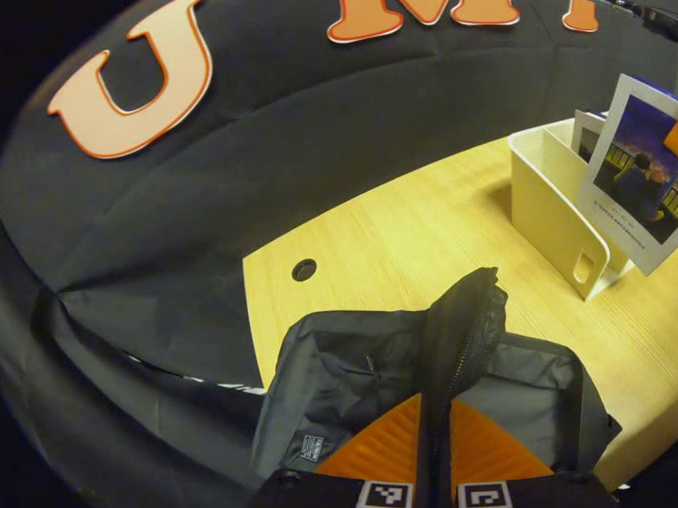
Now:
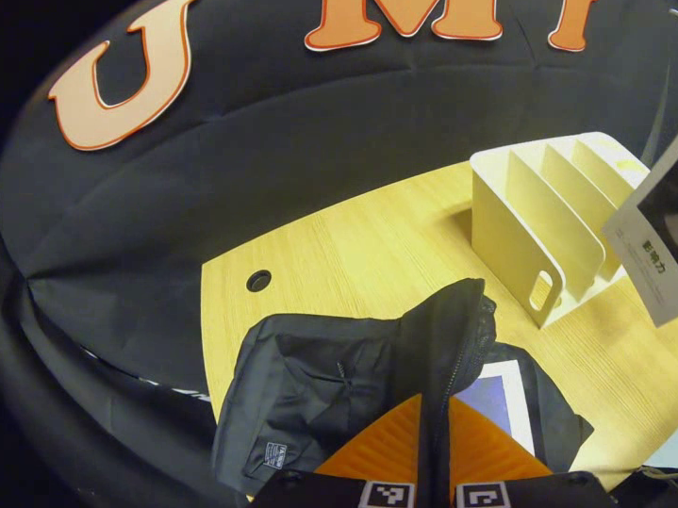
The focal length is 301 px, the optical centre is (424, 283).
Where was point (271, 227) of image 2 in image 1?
[309, 217]
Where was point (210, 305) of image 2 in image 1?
[256, 298]
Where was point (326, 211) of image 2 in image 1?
[364, 198]
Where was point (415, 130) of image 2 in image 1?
[445, 114]
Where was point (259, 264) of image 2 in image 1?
[302, 253]
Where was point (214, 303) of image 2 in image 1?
[260, 295]
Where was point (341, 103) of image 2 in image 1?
[371, 91]
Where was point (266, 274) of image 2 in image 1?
[310, 263]
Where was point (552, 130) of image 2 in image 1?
[578, 107]
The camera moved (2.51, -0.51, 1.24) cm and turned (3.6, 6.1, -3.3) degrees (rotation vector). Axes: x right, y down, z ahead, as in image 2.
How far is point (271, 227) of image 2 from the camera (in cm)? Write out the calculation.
In image 1: (309, 217)
Lens distortion: too large to triangulate
Estimated depth ~ 57.0 cm
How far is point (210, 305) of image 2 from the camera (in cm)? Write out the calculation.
In image 1: (256, 298)
Lens distortion: too large to triangulate
Estimated depth ~ 48.1 cm
